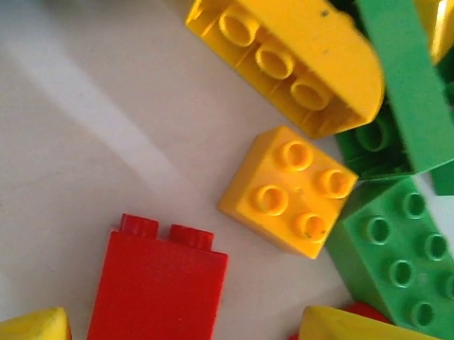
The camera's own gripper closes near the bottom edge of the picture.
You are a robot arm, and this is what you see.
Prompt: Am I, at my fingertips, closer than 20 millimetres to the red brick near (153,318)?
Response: Yes

